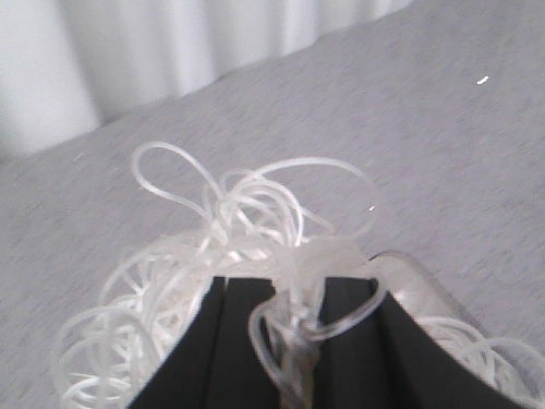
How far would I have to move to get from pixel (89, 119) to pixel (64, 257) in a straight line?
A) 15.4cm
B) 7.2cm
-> A
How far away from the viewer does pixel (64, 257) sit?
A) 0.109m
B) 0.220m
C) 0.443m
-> C
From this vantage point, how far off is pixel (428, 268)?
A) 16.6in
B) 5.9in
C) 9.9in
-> A
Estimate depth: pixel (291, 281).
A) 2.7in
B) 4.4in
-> B
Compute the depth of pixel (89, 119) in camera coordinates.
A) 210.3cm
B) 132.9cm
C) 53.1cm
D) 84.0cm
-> C
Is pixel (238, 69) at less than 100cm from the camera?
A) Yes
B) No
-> A
